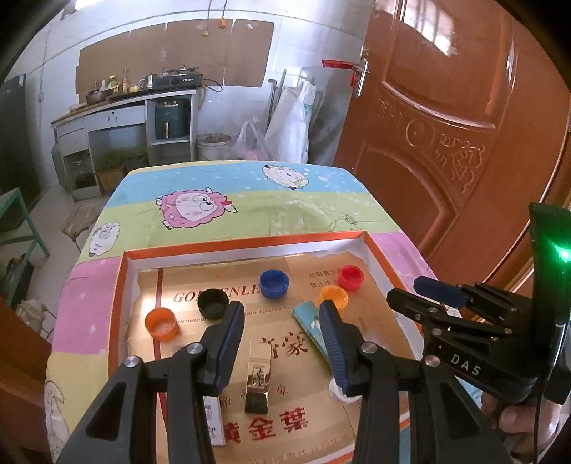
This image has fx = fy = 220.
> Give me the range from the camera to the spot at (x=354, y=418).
Roughly 5.6 inches
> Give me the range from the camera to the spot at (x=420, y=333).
Roughly 7.6 inches
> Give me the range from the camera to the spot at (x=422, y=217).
Roughly 22.1 inches
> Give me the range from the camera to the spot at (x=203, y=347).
Roughly 3.0 inches
